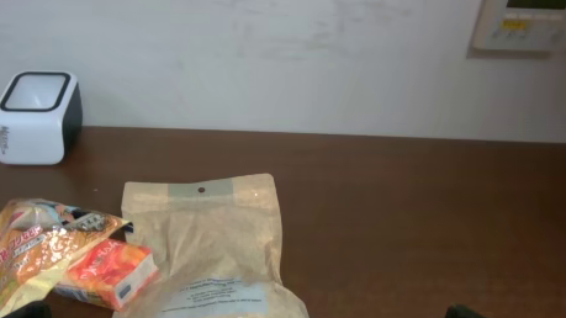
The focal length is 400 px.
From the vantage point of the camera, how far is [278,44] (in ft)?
1.925

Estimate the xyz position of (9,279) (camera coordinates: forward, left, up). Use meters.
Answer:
(0.261, 0.194, -0.085)

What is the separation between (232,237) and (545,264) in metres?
0.299

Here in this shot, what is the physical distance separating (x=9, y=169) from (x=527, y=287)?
0.573 m

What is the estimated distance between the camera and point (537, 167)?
59.8cm

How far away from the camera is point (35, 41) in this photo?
54.8cm

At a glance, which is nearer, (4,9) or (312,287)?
(312,287)

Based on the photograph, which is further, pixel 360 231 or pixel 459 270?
pixel 360 231

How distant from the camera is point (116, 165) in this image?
50.0 centimetres

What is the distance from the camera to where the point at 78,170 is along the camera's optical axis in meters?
0.479

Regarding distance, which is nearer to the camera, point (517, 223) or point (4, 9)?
point (517, 223)

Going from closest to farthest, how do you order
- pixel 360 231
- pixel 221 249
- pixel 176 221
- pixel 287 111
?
1. pixel 221 249
2. pixel 176 221
3. pixel 360 231
4. pixel 287 111

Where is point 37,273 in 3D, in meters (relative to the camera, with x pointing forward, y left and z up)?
(0.271, 0.178, -0.083)

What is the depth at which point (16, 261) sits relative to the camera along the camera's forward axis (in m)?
0.269

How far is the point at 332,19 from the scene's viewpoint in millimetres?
579

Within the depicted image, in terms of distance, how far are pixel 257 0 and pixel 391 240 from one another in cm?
36.4

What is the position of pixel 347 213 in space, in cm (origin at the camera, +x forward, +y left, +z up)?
(44.5, -6.9, -6.1)

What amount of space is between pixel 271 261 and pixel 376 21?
0.401m

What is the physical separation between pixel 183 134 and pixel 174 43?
0.133 meters

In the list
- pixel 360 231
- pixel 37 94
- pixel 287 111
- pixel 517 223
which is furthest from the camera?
pixel 287 111

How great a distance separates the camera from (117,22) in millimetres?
549

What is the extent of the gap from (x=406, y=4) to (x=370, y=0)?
5.1cm

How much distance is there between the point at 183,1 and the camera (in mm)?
546
